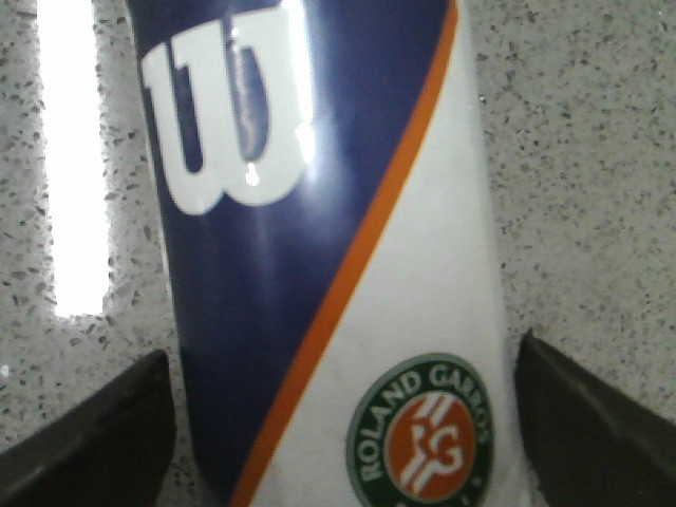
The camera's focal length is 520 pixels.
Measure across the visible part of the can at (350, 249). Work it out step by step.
True size ≈ 6.1 cm
Edge pixels: (169, 272), (493, 232)
Size in pixels = √((493 − 169)² + (272 − 232)²) = 326 px
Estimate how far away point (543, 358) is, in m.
0.102
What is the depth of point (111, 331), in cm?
14.4
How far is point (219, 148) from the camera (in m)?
0.085
